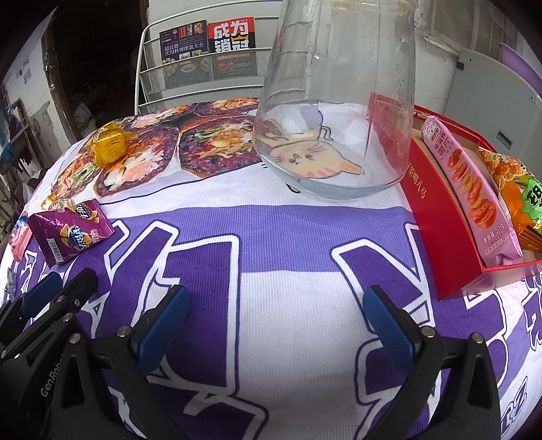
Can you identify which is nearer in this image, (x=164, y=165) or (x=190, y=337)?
(x=190, y=337)

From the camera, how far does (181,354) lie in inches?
3.57

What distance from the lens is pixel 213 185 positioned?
169mm

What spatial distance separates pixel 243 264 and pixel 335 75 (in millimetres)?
122

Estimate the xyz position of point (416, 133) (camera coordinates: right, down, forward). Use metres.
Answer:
(0.225, -0.149, 0.252)

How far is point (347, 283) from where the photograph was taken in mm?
118

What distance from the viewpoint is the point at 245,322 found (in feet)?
0.34

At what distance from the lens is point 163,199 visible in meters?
0.16

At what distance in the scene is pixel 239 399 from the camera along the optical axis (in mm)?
78

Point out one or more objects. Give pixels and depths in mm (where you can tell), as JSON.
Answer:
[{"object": "open red box", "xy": [436, 236], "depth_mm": 118}, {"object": "clear glass jar", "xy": [339, 102]}, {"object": "orange-and-green bag", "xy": [515, 189]}]

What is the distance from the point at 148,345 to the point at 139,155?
237mm

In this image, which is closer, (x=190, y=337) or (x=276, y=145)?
(x=190, y=337)

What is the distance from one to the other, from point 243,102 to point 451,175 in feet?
1.05

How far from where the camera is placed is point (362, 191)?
0.416ft

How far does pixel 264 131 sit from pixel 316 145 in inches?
1.63

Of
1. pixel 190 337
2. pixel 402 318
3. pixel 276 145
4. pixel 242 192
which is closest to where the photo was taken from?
pixel 402 318

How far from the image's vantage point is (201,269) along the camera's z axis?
4.85 inches

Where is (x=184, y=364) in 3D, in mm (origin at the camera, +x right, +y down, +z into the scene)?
(-51, 76, 87)
